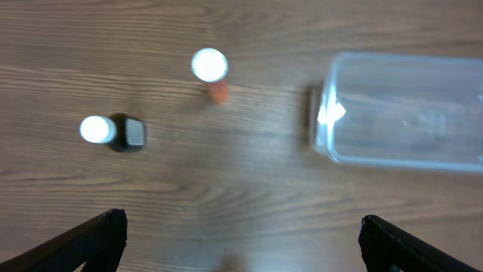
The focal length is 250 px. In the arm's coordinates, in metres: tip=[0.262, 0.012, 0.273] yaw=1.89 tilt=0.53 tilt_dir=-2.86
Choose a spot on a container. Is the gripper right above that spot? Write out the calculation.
Container: at (398, 102)
Going straight down, the gripper lands at: (236, 171)
Offset right in the picture ≈ 0.253 m
Offset up in the picture ≈ 0.111 m
Picture right, in the arm's axes = (cos(yaw), sin(yaw)) = (cos(1.89), sin(1.89)) = (-0.314, 0.949)
Picture up, in the arm's axes = (-sin(yaw), cos(yaw)) = (-0.949, -0.314)
Move = offset right · picture right + offset up · picture up = 0.253 · (-0.314, 0.949) + 0.111 · (-0.949, -0.314) = (-0.185, 0.205) m
Target = tip + move = (0.262, 0.012) + (-0.185, 0.205) = (0.077, 0.217) m
Length of the move = √((-0.185)² + 0.205²) = 0.276 m
Lined up (within 0.02 m)? 0.276 ≥ 0.02, so no
